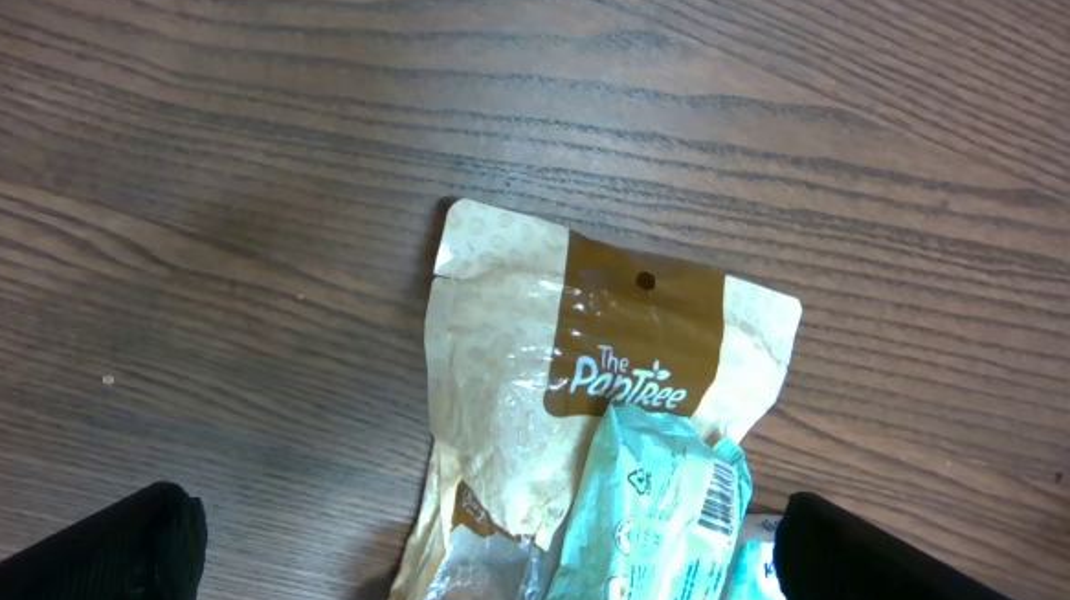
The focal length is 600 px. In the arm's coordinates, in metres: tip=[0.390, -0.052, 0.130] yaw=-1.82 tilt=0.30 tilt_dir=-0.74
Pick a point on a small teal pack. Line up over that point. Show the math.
Small teal pack: pixel (659, 507)
Where the gripper would land: (435, 348)
Gap right in the image ~ 0.073 m
Gap up in the image ~ -0.052 m
Image right, in the arm's axes = (cos(yaw), sin(yaw)) = (cos(-1.82), sin(-1.82)) = (-0.247, -0.969)
Image up, in the arm's axes = (-sin(yaw), cos(yaw)) = (0.969, -0.247)
Move = gap right * image right + gap up * image up = 0.073 * (-0.247, -0.969) + (-0.052) * (0.969, -0.247) = (-0.068, -0.058) m
Target = tip + move = (0.390, -0.052) + (-0.068, -0.058) = (0.322, -0.110) m
Length of the move = sqrt((-0.068)**2 + (-0.058)**2) = 0.089 m
Lined up before the move (within 0.02 m)? 0.089 >= 0.02, so no
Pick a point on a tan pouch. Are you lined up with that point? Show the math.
Tan pouch: pixel (579, 325)
Where the gripper would land: (435, 348)
Gap right in the image ~ 0.048 m
Gap up in the image ~ 0.008 m
Image right, in the arm's axes = (cos(yaw), sin(yaw)) = (cos(-1.82), sin(-1.82)) = (-0.247, -0.969)
Image up, in the arm's axes = (-sin(yaw), cos(yaw)) = (0.969, -0.247)
Move = gap right * image right + gap up * image up = 0.048 * (-0.247, -0.969) + 0.008 * (0.969, -0.247) = (-0.004, -0.048) m
Target = tip + move = (0.390, -0.052) + (-0.004, -0.048) = (0.386, -0.100) m
Length of the move = sqrt((-0.004)**2 + (-0.048)**2) = 0.048 m
Lined up (within 0.02 m)? 0.048 >= 0.02, so no
